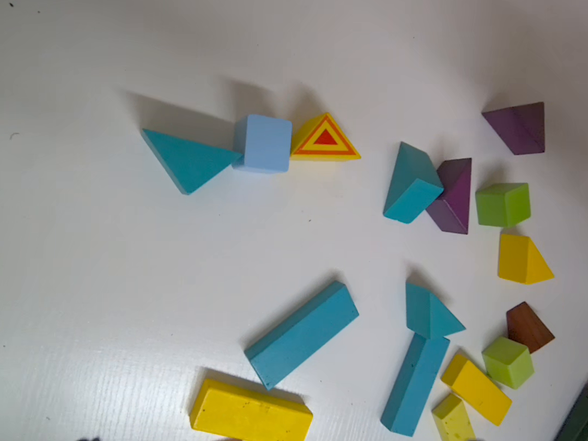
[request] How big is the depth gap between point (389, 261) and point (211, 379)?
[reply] 5.9 cm
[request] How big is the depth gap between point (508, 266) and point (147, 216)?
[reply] 12.8 cm
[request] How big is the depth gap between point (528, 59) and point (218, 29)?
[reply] 11.9 cm
